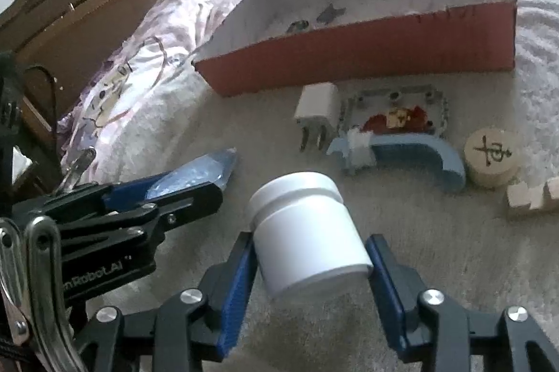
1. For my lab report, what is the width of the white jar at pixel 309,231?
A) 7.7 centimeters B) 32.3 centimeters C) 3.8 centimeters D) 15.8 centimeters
C)
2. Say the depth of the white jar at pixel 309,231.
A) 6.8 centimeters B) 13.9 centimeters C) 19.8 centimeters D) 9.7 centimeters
D)
